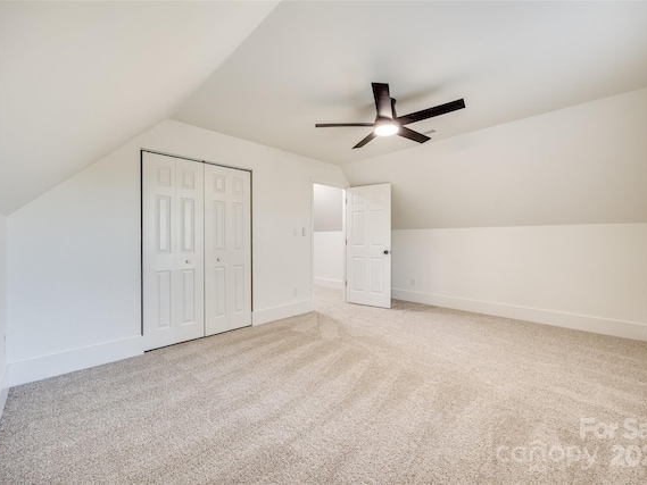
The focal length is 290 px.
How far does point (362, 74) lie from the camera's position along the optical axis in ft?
7.21

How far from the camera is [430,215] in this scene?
4802 mm

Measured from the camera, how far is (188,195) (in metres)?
3.33

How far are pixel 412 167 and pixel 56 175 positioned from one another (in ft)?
13.0

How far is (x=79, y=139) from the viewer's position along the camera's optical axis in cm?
182

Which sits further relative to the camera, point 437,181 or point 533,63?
point 437,181

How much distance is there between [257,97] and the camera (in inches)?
103

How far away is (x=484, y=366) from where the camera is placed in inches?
102

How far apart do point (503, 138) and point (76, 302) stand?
4670 mm

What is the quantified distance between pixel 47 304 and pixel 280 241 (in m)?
2.46

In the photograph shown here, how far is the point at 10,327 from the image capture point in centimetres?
238

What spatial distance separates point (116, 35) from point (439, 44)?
5.89 ft

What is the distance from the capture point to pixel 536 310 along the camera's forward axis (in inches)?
155

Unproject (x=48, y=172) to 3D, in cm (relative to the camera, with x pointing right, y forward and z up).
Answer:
(-187, 204, 48)

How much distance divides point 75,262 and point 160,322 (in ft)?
3.11

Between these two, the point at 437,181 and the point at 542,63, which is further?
the point at 437,181

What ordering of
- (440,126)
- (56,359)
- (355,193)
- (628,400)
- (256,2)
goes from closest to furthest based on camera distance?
(256,2), (628,400), (56,359), (440,126), (355,193)

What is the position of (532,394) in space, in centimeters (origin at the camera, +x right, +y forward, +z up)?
(158, 212, -115)

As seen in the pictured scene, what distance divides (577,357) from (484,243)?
2.00m

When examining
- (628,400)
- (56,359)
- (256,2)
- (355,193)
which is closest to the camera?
(256,2)

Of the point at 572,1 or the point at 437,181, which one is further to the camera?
the point at 437,181

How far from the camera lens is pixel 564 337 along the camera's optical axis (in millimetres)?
3310

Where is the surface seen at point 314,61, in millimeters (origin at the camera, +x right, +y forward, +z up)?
(-61, 2073, 1295)
